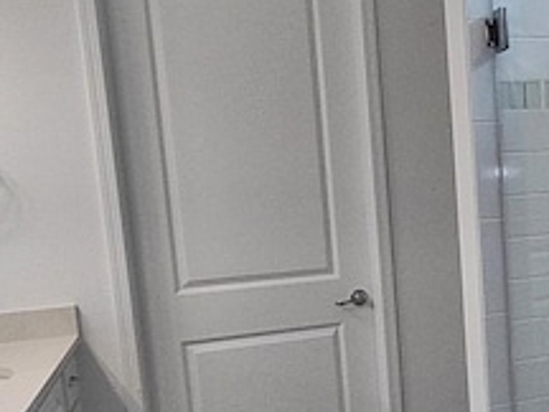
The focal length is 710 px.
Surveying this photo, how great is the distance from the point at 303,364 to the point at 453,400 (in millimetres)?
585

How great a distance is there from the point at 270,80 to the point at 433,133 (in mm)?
591

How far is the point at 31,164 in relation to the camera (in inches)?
97.1

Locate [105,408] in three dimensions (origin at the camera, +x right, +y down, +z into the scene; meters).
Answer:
(-0.51, 0.66, 2.50)

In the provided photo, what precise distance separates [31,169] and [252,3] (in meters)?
0.87

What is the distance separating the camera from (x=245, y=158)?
258cm

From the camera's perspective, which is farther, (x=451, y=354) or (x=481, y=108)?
(x=451, y=354)

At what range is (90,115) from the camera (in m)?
2.46

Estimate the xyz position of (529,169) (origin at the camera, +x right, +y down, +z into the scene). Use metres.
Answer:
(0.64, -0.10, 1.71)

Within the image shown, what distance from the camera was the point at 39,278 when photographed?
2476mm

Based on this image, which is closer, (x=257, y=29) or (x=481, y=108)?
(x=481, y=108)

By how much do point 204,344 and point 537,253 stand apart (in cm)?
131

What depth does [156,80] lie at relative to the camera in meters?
2.55

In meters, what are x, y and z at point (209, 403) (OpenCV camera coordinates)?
(-0.21, 0.69, 2.60)

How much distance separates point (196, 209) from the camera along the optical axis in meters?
2.58

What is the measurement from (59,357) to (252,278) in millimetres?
686

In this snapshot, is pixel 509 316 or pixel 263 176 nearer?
pixel 509 316

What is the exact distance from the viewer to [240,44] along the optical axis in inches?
101

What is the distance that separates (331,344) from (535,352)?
1.05 metres

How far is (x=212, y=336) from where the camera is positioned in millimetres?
2595

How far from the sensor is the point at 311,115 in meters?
2.59
